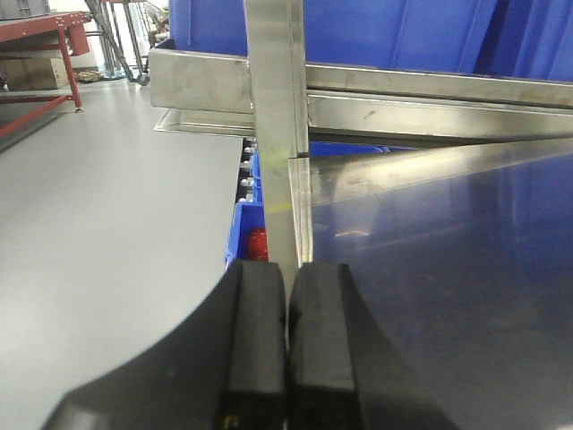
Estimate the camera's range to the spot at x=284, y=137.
533 millimetres

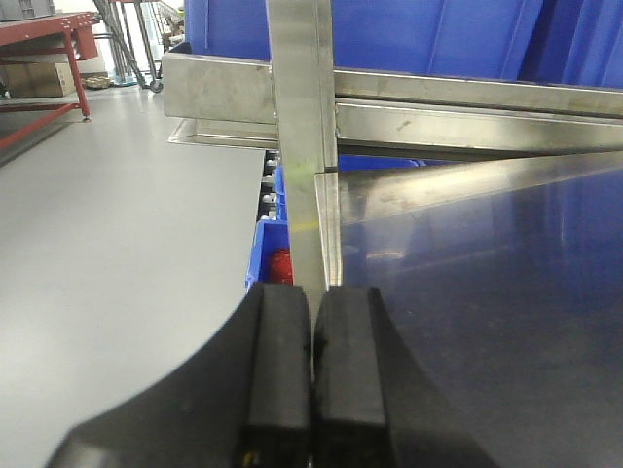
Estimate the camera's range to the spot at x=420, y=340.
283 millimetres

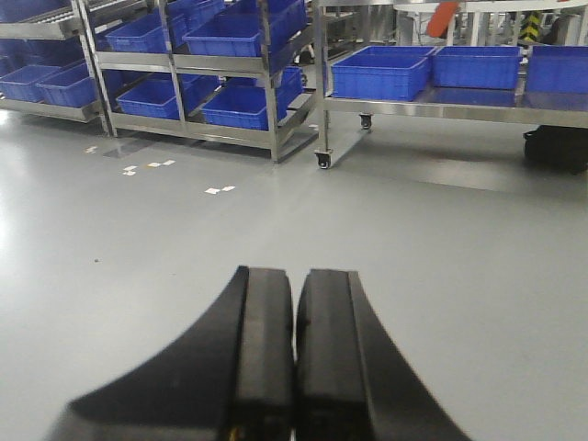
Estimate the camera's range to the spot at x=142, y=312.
1479 millimetres

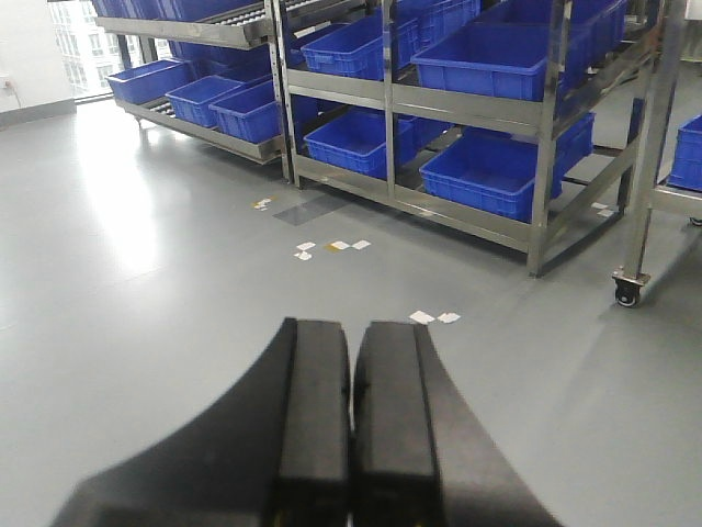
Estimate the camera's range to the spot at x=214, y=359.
1529 millimetres

